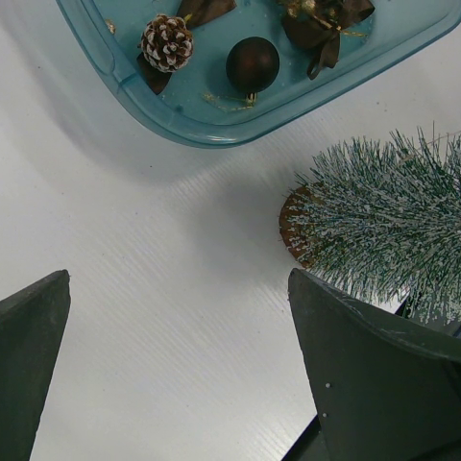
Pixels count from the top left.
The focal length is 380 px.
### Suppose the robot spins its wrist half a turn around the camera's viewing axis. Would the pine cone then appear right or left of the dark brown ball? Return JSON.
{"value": "right"}

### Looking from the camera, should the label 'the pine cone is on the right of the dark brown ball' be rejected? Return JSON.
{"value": "yes"}

